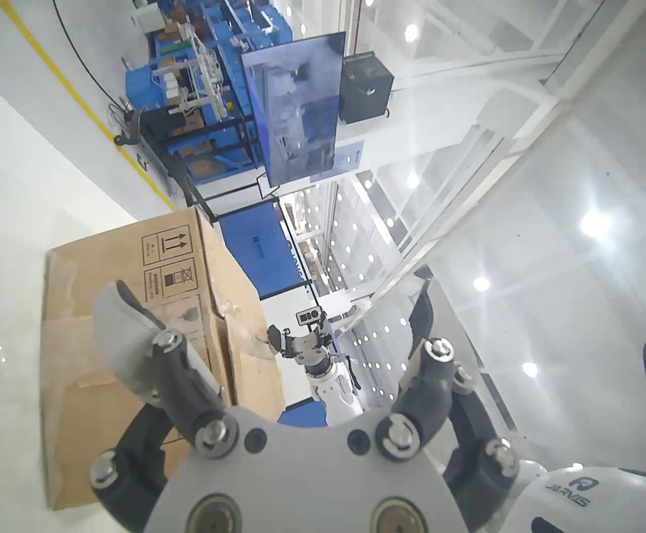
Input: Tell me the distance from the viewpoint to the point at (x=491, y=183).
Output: 420.1 centimetres
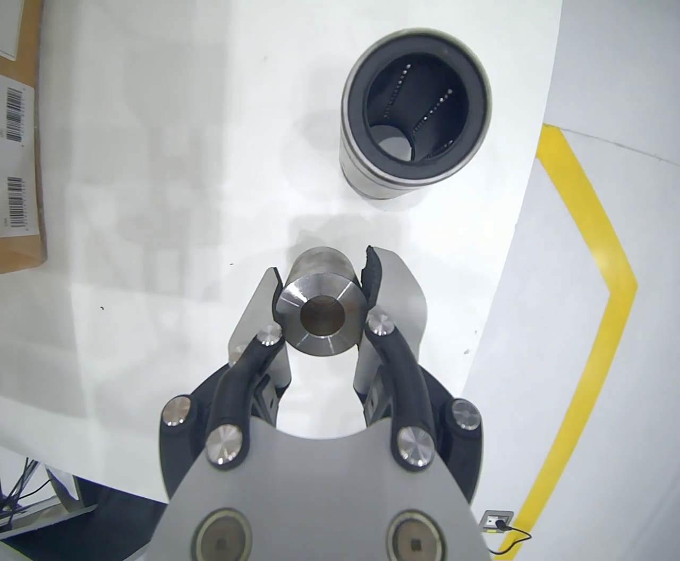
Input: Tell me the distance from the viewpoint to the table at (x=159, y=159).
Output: 15.7 centimetres
